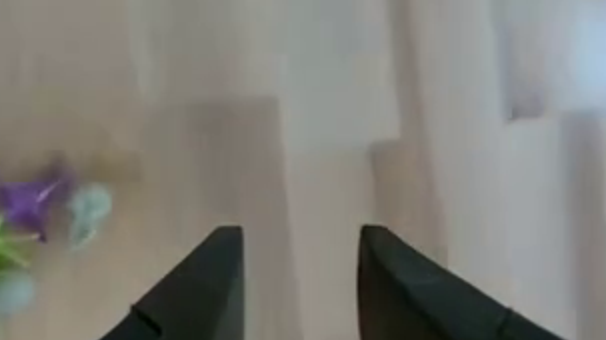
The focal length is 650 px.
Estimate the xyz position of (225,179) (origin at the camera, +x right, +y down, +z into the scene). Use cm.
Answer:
(-2.5, 0.3, 20.3)

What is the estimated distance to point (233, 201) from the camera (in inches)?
8.04

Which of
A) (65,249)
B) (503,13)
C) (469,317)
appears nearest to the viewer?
(469,317)

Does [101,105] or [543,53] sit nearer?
[101,105]

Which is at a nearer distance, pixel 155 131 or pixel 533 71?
pixel 155 131

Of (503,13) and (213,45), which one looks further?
(503,13)

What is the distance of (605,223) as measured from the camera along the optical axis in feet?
0.862

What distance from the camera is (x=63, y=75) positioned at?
0.597 ft

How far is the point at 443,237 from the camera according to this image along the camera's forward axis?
0.234 m

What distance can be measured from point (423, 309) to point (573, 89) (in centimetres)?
20.0

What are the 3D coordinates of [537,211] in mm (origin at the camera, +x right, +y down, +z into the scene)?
(86, 15, 250)

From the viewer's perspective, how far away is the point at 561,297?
256 millimetres

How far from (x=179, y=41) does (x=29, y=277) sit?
0.267 feet

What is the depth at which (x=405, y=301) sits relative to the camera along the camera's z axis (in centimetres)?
8.3

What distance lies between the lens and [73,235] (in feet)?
0.608

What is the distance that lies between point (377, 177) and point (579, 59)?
96 millimetres

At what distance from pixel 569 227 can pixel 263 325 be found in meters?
0.125

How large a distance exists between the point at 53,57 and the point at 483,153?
150 millimetres

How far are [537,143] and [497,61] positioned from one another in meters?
0.035

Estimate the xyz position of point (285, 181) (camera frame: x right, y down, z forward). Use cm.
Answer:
(-0.6, 0.3, 21.0)

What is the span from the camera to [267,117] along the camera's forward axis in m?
0.207

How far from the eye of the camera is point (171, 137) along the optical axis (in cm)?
19.5

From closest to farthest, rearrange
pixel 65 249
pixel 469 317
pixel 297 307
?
pixel 469 317 → pixel 65 249 → pixel 297 307
